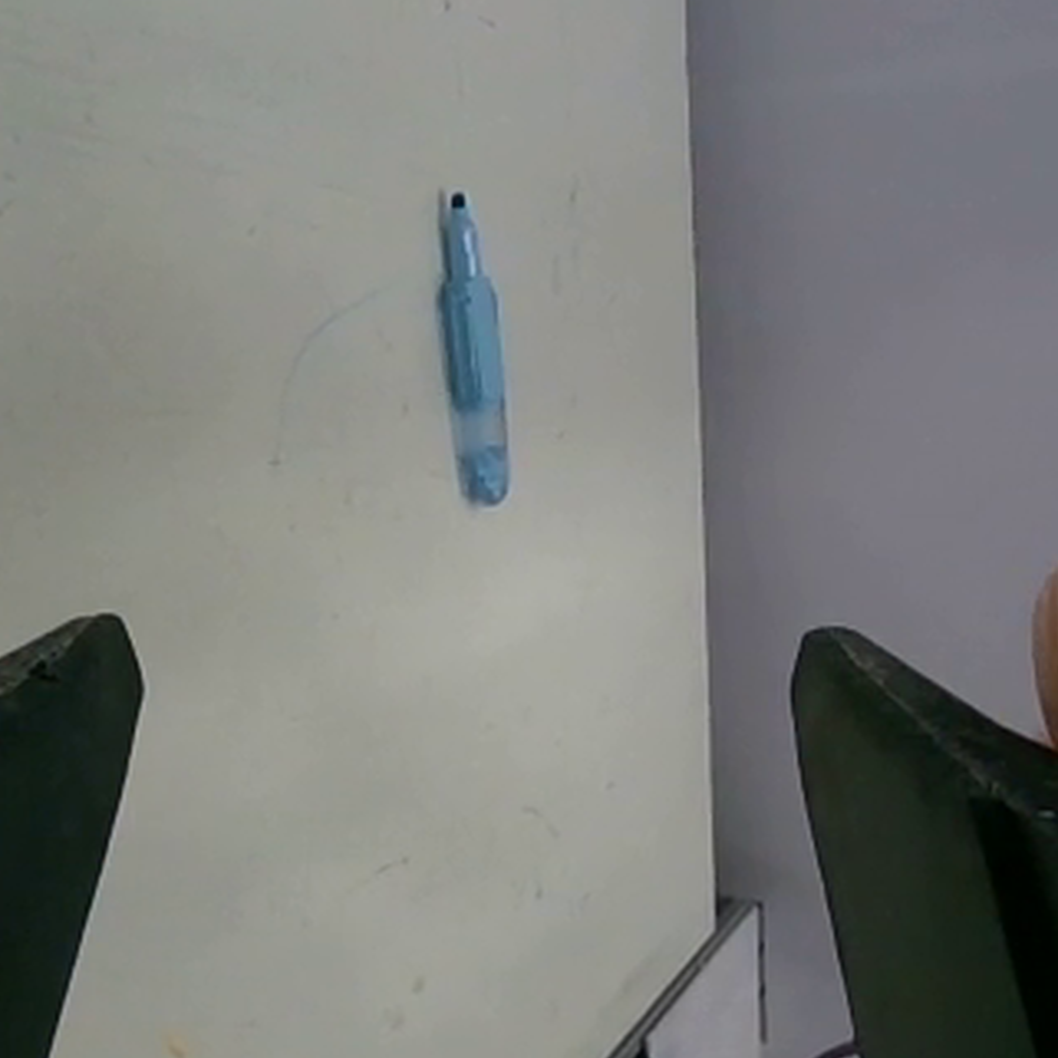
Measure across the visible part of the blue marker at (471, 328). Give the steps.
Actual span: about 11.8 cm
Edge pixels: (460, 192), (486, 507)
Apparent span = sqrt((486 - 460)^2 + (507 - 192)^2) = 316 px
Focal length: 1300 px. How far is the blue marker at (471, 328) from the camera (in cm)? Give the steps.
Depth = focal length * actual span / apparent span = 1300 * 11.8 / 316 = 48.5 cm
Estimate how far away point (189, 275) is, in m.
0.353
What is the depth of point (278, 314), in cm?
38.9
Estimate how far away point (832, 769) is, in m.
0.133
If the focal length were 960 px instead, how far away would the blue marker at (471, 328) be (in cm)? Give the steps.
Depth = focal length * actual span / apparent span = 960 * 11.8 / 316 = 35.8 cm
